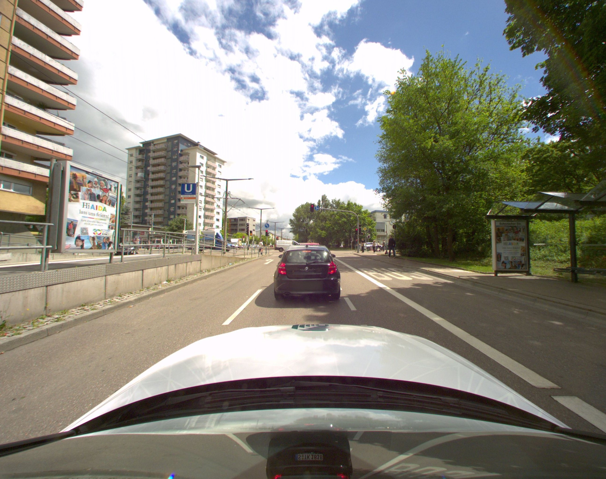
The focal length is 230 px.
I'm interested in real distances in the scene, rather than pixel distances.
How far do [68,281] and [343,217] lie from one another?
58311 millimetres

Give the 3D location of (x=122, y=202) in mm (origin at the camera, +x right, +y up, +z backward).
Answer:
(-4967, 952, -6084)

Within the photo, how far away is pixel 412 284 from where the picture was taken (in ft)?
25.3

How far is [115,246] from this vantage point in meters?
5.78

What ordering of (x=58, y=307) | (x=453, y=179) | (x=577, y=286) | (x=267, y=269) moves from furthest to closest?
(x=453, y=179)
(x=267, y=269)
(x=577, y=286)
(x=58, y=307)

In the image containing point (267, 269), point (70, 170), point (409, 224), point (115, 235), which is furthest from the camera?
point (409, 224)

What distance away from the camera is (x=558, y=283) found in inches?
286

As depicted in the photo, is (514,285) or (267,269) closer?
(514,285)

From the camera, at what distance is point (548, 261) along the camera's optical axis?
1181cm

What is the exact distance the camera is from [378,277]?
30.5 ft

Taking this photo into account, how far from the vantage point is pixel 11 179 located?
2044 centimetres

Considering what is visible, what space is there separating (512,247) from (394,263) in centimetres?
619

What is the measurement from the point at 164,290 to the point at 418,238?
19020mm

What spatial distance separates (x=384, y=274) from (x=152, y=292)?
28.4ft

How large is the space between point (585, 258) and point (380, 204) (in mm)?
14430

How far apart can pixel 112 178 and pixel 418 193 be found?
15700mm

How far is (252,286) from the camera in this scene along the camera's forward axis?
24.8 ft

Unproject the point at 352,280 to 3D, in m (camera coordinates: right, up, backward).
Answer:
(1.69, -1.59, -8.56)

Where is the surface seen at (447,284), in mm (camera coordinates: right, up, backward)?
(4811, -1555, -7784)

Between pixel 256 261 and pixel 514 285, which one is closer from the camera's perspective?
pixel 514 285

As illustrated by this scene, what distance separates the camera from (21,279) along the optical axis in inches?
152

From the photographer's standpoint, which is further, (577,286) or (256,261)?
(256,261)

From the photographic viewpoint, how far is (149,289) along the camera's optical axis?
6.64 m
